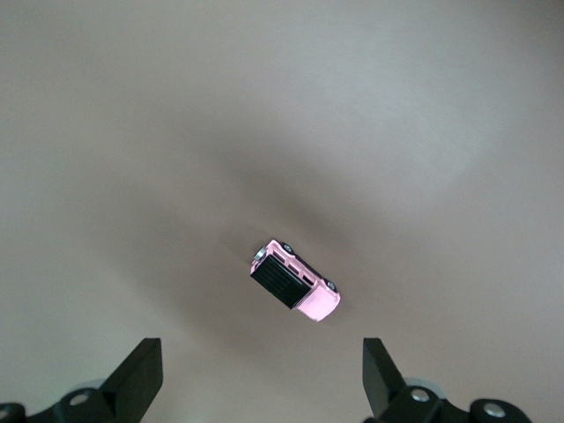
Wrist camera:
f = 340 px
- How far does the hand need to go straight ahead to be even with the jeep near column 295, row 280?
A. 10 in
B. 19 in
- A.
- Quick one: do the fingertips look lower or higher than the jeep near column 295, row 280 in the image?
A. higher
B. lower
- B.
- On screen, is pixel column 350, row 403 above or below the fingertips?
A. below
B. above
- A.
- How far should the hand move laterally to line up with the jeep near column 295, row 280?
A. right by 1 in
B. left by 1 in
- A.
